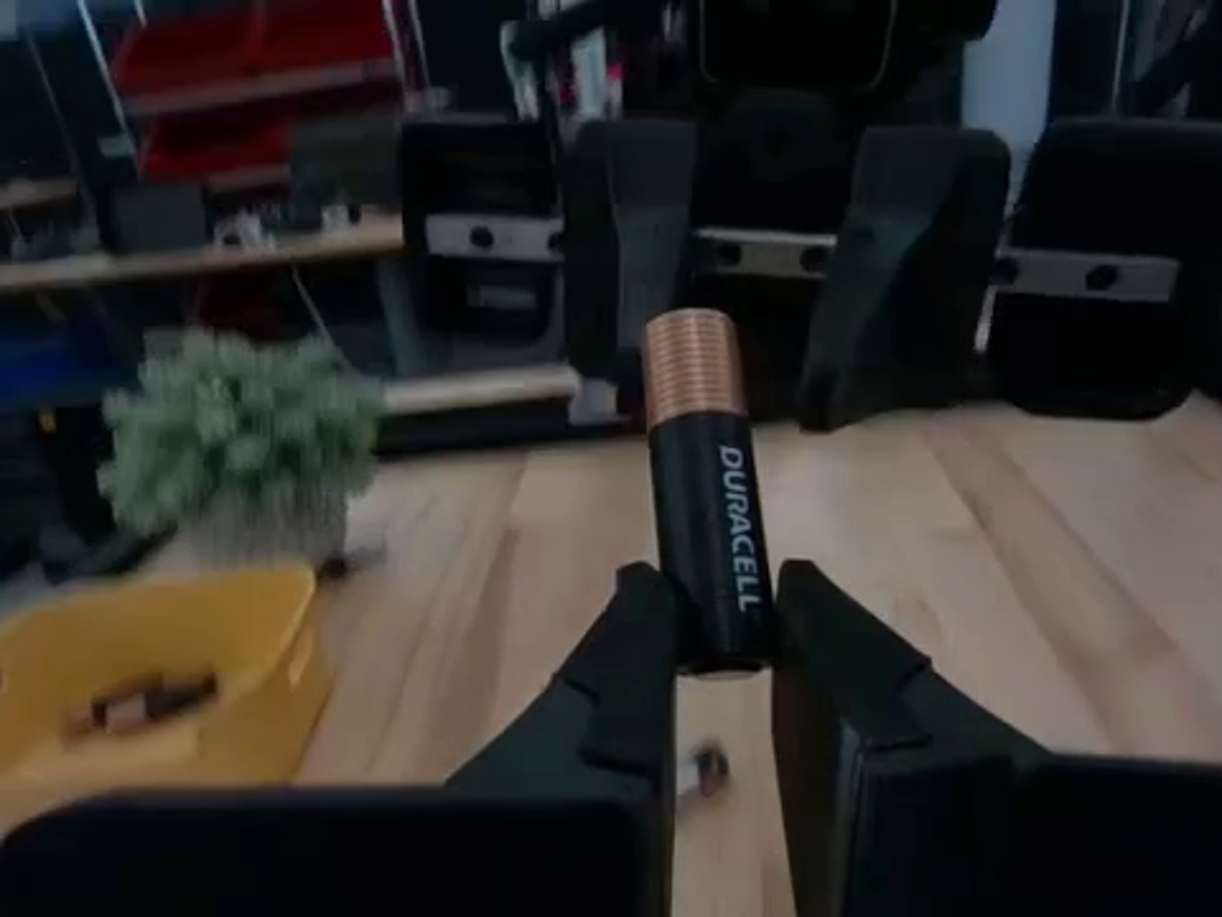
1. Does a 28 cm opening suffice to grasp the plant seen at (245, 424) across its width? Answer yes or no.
yes
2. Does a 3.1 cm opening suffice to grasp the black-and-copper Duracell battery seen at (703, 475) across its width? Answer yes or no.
yes
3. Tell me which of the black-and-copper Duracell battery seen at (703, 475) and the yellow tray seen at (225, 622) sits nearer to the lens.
The black-and-copper Duracell battery, I think.
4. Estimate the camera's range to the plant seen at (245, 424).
It's 17.1 in away.
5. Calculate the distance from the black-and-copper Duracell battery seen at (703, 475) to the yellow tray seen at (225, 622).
The distance is about 14.5 in.
